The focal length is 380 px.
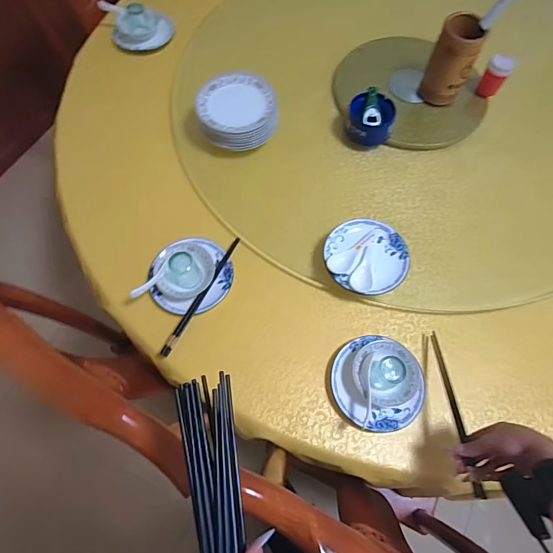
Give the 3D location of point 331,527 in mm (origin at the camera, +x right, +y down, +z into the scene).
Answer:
(56, 257, 388)

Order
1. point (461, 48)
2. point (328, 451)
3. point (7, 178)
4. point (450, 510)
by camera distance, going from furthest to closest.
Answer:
point (7, 178) → point (450, 510) → point (461, 48) → point (328, 451)

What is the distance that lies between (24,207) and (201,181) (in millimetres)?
1266

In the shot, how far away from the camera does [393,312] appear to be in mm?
717

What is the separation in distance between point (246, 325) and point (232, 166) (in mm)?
391

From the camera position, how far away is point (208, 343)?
67.7cm

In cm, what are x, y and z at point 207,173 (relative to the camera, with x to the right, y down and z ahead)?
(-15.5, -23.1, 85.5)

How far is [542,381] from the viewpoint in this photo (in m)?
0.67

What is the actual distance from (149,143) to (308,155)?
1.201ft

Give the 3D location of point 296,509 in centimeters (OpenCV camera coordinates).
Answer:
(2.1, 24.3, 39.6)

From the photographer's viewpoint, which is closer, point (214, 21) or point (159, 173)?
point (159, 173)

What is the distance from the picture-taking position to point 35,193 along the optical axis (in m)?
1.71

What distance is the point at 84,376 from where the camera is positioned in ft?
1.49

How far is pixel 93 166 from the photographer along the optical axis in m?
0.83

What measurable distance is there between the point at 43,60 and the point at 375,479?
76.47 inches

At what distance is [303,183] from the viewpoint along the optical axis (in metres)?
0.86

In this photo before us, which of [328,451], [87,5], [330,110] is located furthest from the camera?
[87,5]

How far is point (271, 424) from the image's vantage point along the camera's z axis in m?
0.64

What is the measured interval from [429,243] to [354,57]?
0.52 metres

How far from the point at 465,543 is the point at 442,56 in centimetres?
93.5

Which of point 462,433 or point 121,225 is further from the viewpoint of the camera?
point 121,225

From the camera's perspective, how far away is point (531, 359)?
683mm
